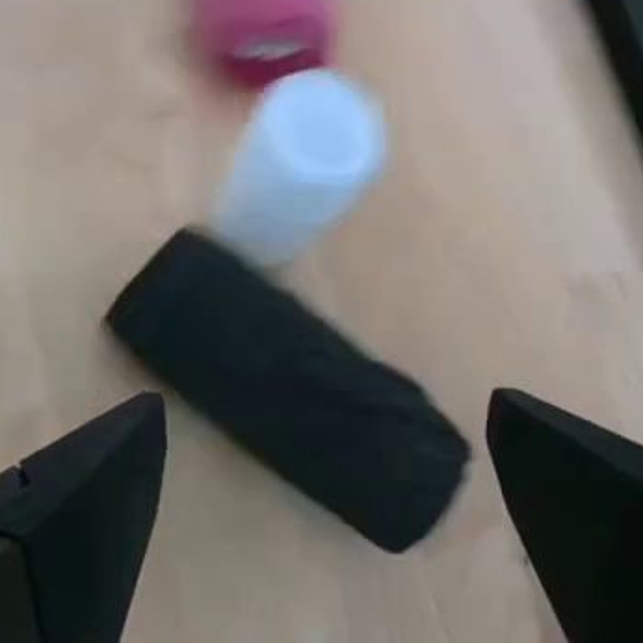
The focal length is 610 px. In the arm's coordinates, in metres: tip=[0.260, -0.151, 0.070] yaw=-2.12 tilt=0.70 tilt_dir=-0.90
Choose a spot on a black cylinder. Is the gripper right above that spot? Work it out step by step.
Black cylinder: pixel (292, 400)
Where the gripper would land: (249, 441)
Offset right in the image ≈ 0.010 m
Offset up in the image ≈ 0.011 m
Image right, in the arm's axes = (cos(yaw), sin(yaw)) = (cos(-2.12), sin(-2.12)) = (-0.522, -0.853)
Image up, in the arm's axes = (-sin(yaw), cos(yaw)) = (0.853, -0.522)
Move = offset right × image right + offset up × image up = 0.010 × (-0.522, -0.853) + 0.011 × (0.853, -0.522) = (0.004, -0.014) m
Target = tip + move = (0.260, -0.151) + (0.004, -0.014) = (0.264, -0.165) m
Length of the move = √(0.004² + (-0.014)²) = 0.015 m
Lined up (within 0.02 m)? 0.015 < 0.02, so yes
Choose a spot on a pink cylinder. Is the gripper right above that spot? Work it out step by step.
Pink cylinder: pixel (264, 19)
Where the gripper would land: (249, 441)
Offset right in the image ≈ -0.002 m
Offset up in the image ≈ 0.117 m
Image right, in the arm's axes = (cos(yaw), sin(yaw)) = (cos(-2.12), sin(-2.12)) = (-0.522, -0.853)
Image up, in the arm's axes = (-sin(yaw), cos(yaw)) = (0.853, -0.522)
Move = offset right × image right + offset up × image up = -0.002 × (-0.522, -0.853) + 0.117 × (0.853, -0.522) = (0.101, -0.059) m
Target = tip + move = (0.260, -0.151) + (0.101, -0.059) = (0.361, -0.210) m
Length of the move = √(0.101² + (-0.059)²) = 0.117 m
Lined up (within 0.02 m)? 0.117 ≥ 0.02, so no
